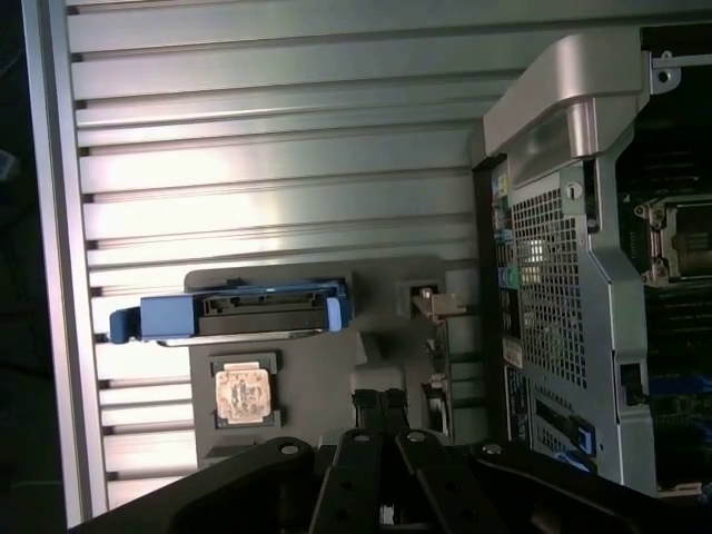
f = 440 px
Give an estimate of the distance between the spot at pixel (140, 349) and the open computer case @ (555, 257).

33.0 centimeters

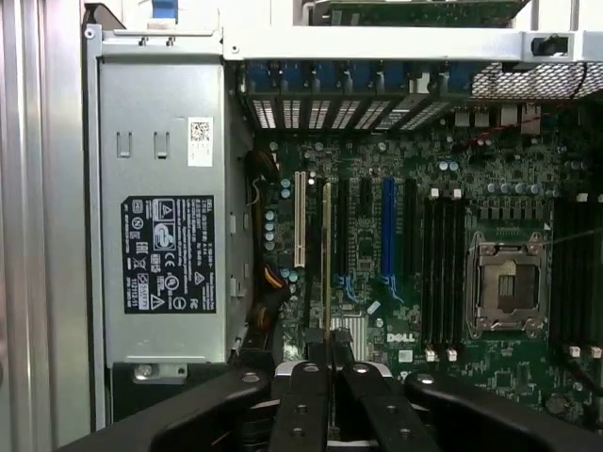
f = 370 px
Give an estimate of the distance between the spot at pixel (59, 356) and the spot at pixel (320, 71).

35.1 centimeters

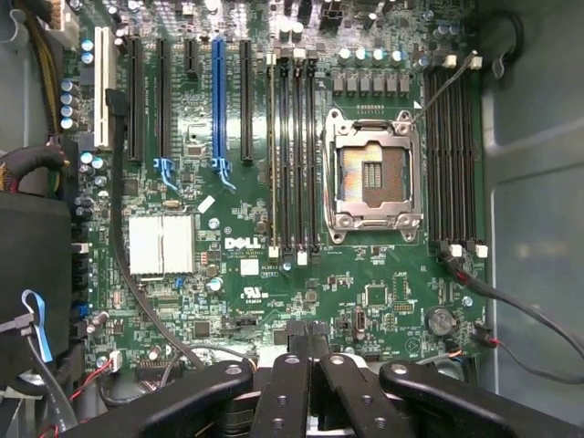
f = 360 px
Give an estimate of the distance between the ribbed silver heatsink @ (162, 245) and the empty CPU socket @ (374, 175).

16.6 centimeters

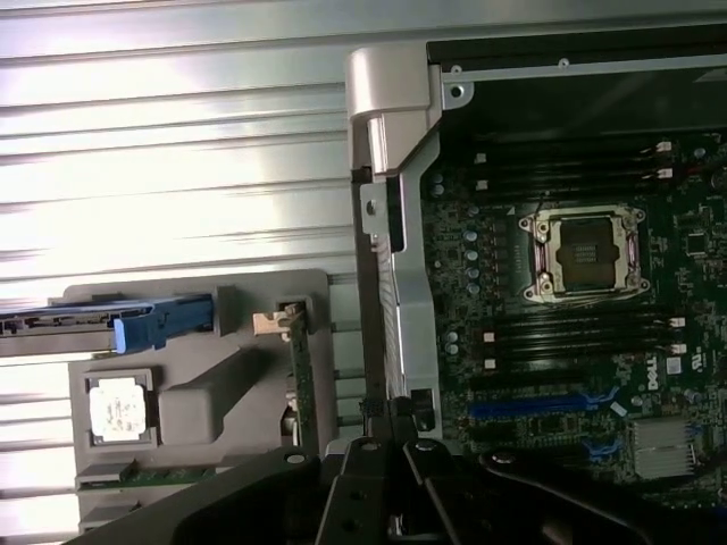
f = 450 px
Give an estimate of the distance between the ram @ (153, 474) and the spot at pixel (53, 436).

9.7 centimeters

